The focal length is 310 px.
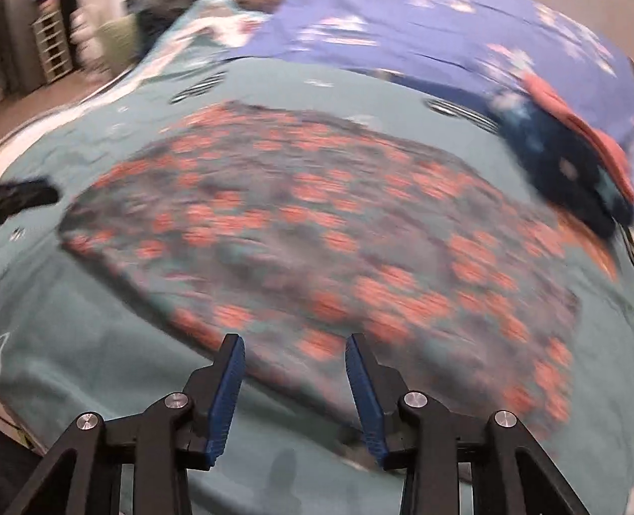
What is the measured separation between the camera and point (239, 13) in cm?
92.9

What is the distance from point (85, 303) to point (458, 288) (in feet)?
0.796

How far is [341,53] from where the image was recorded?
0.726 metres

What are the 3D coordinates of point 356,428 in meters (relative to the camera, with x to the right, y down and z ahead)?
(0.020, 0.082, 0.132)

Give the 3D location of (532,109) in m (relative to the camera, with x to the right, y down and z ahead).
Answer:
(0.301, -0.204, 0.317)

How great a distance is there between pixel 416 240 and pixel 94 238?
9.42 inches

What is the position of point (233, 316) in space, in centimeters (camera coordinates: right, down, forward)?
(-4.5, 3.2, 16.3)

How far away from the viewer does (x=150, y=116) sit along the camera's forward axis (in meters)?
0.531

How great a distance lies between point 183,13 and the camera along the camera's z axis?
835mm

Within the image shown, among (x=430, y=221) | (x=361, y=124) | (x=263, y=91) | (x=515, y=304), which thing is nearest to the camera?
(x=515, y=304)

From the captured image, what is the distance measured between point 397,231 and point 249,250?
102 millimetres

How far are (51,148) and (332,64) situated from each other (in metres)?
0.720

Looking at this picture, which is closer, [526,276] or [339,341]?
[339,341]

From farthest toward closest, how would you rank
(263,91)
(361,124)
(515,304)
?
(263,91) > (361,124) > (515,304)

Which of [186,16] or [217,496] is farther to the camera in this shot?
[186,16]

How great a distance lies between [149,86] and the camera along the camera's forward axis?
27.73 inches

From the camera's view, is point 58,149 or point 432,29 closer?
point 58,149

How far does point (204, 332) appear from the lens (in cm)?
15.6

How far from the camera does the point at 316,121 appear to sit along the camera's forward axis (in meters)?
0.324

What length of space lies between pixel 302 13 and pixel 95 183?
106.6 cm

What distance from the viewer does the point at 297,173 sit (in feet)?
0.816

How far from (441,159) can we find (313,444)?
0.275 metres

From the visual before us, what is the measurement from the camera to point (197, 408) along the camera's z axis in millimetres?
70
